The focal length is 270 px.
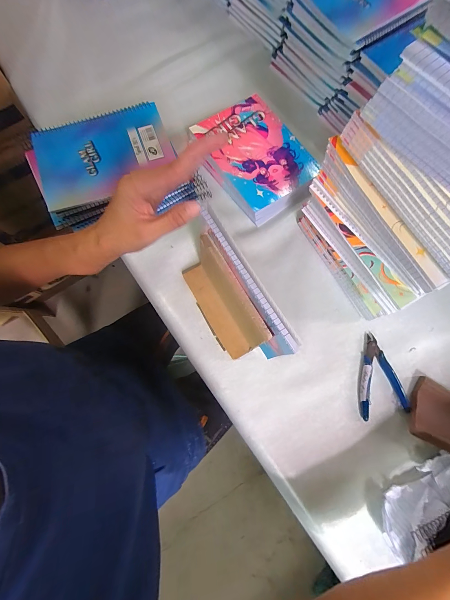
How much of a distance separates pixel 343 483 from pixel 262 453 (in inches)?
4.70

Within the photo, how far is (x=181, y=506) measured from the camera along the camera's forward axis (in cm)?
109.5

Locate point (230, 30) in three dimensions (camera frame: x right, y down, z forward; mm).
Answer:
(12, -592, 592)

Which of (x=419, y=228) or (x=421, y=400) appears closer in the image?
(x=419, y=228)

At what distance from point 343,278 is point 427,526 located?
0.34 metres

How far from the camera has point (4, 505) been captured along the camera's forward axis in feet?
0.51

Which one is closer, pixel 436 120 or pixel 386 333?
pixel 436 120

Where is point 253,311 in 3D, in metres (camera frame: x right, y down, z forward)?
(0.034, 0.013, 0.320)

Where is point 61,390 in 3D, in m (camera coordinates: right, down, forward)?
(-0.164, 0.091, 0.271)

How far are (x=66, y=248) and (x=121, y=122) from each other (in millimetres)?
273

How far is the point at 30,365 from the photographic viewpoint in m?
0.26

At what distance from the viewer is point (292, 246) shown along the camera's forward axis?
46.7 centimetres

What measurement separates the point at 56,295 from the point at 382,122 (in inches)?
56.20

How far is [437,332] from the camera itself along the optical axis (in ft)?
1.44

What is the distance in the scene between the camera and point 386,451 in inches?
15.46

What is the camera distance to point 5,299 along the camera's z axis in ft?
1.21

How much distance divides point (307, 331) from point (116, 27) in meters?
0.80

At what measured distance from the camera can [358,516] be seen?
0.37 meters

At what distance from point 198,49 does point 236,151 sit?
31.4 cm

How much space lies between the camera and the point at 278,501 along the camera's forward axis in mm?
1123

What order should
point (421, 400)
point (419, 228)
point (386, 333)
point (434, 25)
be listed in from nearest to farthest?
point (434, 25) → point (419, 228) → point (421, 400) → point (386, 333)

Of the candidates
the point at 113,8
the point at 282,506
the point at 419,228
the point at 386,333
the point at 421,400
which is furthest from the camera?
the point at 282,506

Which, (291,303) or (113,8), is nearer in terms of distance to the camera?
(291,303)
